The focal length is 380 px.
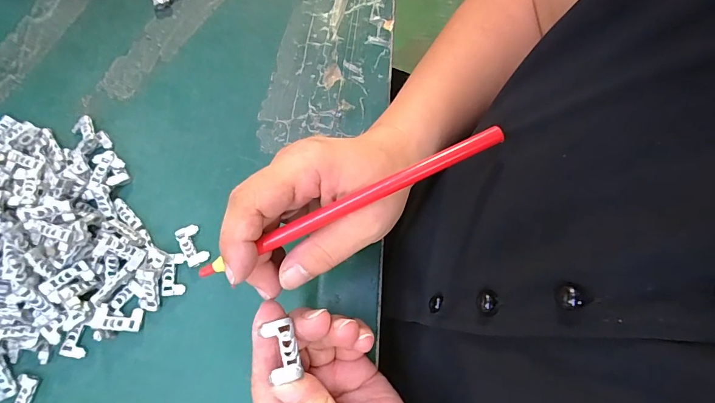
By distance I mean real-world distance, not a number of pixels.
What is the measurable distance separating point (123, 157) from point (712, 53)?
0.360 meters

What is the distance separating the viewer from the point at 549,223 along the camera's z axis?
169mm

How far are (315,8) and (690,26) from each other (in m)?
0.272

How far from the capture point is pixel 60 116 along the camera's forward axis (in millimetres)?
320

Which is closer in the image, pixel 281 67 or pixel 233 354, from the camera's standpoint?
pixel 233 354

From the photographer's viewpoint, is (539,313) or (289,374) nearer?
(539,313)

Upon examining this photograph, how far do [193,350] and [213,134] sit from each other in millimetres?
165

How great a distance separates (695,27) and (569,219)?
3.25 inches

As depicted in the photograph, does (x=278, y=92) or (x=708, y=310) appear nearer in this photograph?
(x=708, y=310)

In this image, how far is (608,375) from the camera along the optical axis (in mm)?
144

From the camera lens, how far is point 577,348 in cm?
15.2

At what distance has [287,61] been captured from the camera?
0.325 meters

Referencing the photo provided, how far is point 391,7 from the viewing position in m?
0.334

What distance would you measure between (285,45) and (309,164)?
0.614ft

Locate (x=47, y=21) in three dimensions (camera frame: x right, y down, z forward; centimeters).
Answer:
(-27.6, -16.0, 34.2)

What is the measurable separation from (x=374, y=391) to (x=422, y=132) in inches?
6.20

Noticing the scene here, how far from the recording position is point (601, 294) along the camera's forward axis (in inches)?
5.85

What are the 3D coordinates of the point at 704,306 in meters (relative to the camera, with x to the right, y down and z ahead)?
(0.117, 0.035, 0.130)

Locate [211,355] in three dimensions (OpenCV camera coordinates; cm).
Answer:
(-10.3, 10.8, 27.0)

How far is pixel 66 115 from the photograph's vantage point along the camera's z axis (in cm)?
32.0

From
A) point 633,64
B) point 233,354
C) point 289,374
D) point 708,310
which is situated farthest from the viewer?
point 233,354

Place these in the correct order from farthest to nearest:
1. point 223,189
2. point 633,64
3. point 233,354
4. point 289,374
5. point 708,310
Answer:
point 223,189 > point 233,354 > point 289,374 > point 633,64 > point 708,310

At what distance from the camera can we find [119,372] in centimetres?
27.3
